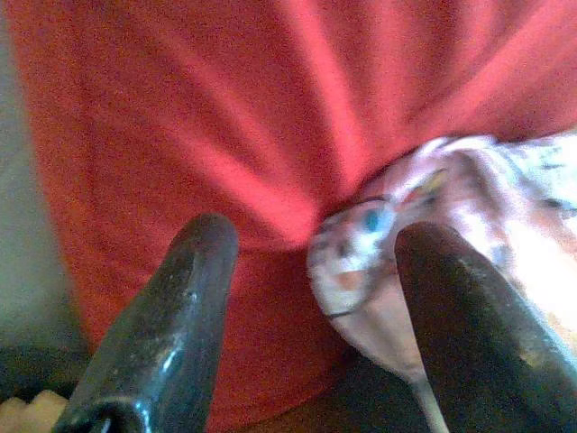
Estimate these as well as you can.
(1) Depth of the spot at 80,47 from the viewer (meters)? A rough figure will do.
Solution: 0.14 meters
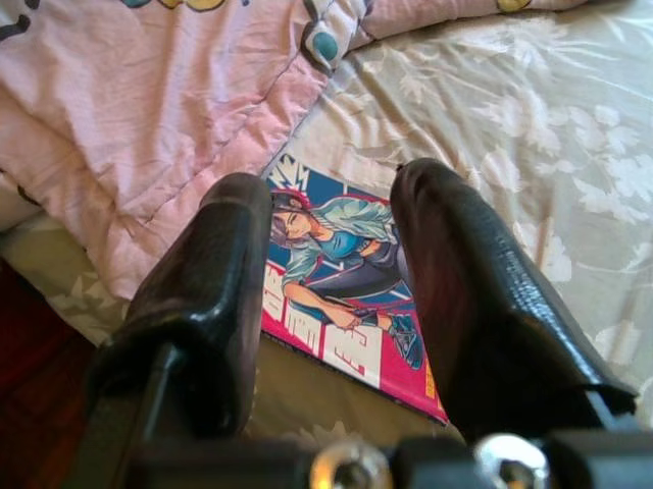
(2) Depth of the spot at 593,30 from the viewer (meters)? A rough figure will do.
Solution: 0.53 meters
